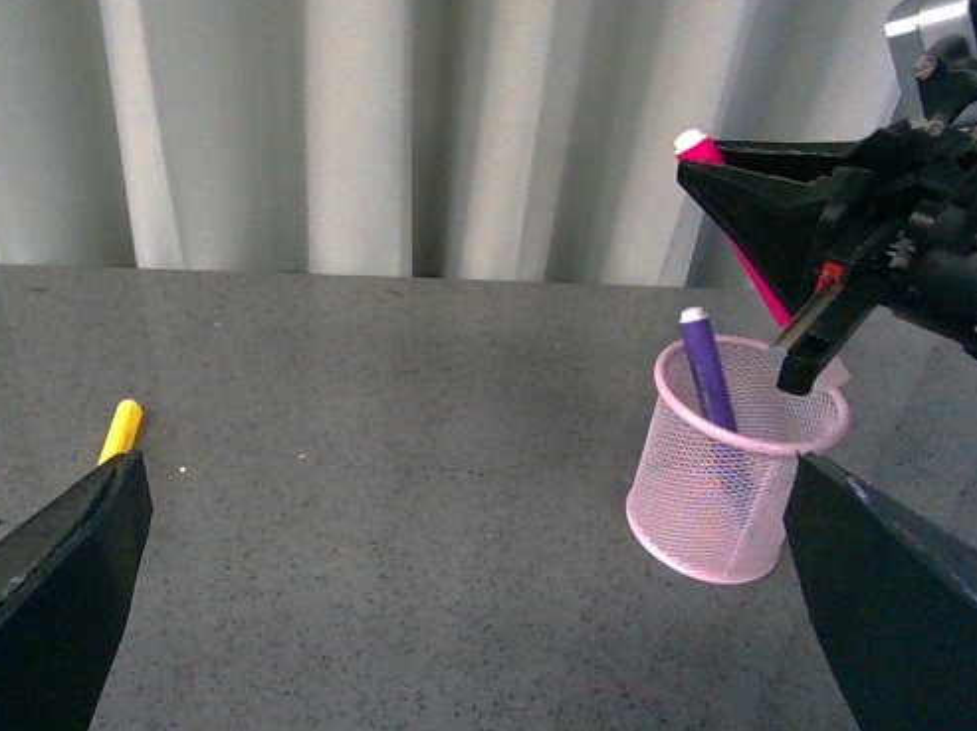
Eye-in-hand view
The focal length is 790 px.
1. Ignoring left-right and up-down, how far ahead of the fingers along the approach axis is the yellow marker? Tell me briefly.
Looks like 12.0 inches.
2. my fingertips and the purple pen, less than 8.3 inches apart? Answer yes or no.
no
3. How far across, left or right, is the yellow marker from the jaws? Tell me briefly.
Roughly 6.5 inches left.
